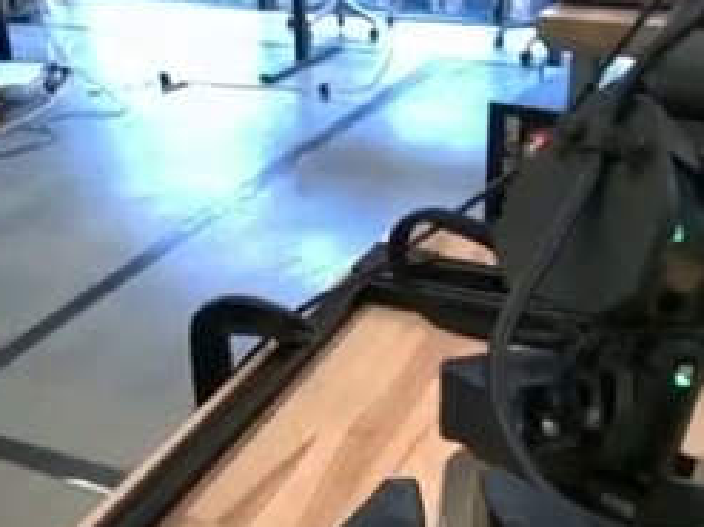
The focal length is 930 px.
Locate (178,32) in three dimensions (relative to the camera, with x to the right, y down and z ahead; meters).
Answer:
(-0.970, -1.274, 5.296)

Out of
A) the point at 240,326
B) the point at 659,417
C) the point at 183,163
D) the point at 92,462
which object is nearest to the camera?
the point at 659,417

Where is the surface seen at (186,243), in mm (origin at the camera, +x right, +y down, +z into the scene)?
(-523, -57, 2951)

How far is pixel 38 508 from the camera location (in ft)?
5.854

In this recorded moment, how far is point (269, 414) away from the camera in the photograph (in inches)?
25.66

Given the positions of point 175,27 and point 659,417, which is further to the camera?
point 175,27

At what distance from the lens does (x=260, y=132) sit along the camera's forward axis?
3.926 meters

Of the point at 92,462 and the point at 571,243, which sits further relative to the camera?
the point at 92,462

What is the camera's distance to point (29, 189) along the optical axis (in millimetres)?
3403

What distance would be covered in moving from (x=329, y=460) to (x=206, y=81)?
426.1 centimetres

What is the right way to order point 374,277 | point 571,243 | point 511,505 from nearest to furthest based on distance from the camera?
point 511,505
point 571,243
point 374,277

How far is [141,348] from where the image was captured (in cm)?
235.2

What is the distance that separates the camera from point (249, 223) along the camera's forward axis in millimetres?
3084

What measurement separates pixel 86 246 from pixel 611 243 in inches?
109.73

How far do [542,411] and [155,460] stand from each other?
1.043 feet

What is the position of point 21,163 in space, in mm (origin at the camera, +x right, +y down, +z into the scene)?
(-1291, -382, 3658)

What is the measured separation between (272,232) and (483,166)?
37.47 inches

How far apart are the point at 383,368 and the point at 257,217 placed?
243.6 cm

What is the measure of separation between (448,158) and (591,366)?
331.4 centimetres

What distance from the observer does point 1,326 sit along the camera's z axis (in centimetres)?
248.3

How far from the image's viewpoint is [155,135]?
3953mm

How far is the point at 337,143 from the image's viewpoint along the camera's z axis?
3.789 m
